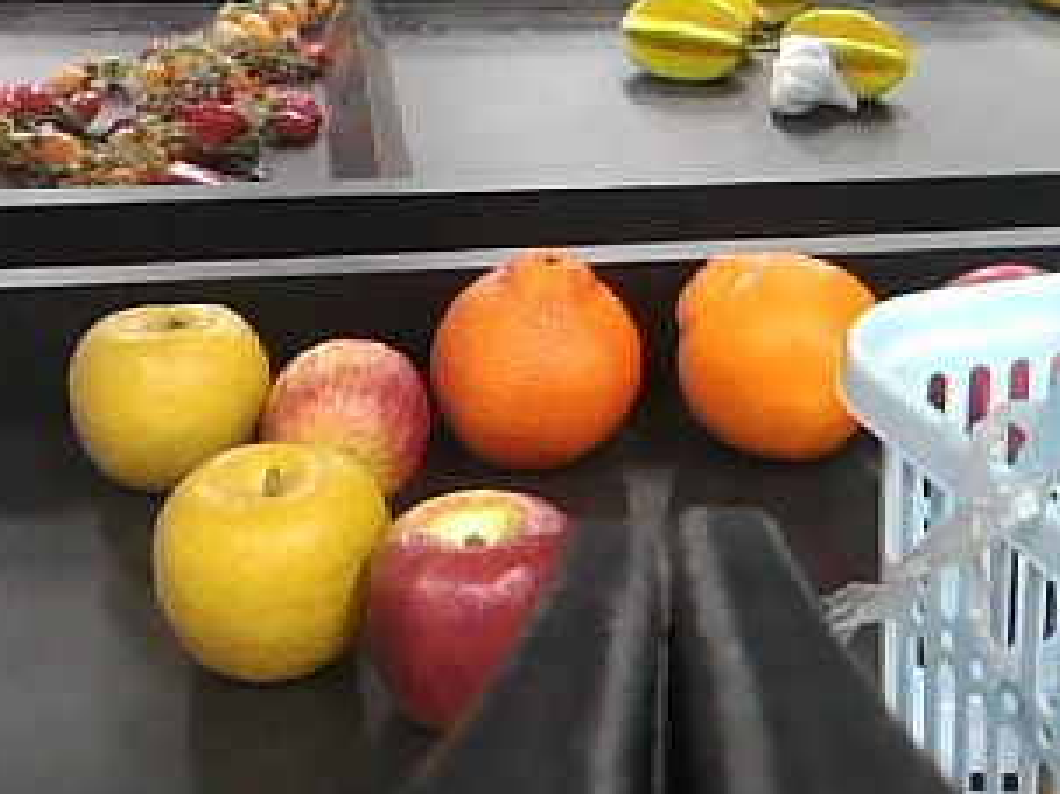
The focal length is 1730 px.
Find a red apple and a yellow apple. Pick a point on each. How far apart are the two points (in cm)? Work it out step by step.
Red apple: at (470, 561), depth ~ 57.0 cm
Yellow apple: at (166, 379), depth ~ 71.1 cm
Offset in the image plane ~ 14.8 cm
Depth offset = 71.1 - 57.0 = 14.1 cm
Distance = sqrt(offset in the image plane**2 + depth offset**2) = sqrt(14.8**2 + 14.1**2) = 20.4 cm
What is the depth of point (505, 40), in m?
1.47
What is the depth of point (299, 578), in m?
0.59
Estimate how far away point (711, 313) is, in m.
0.77
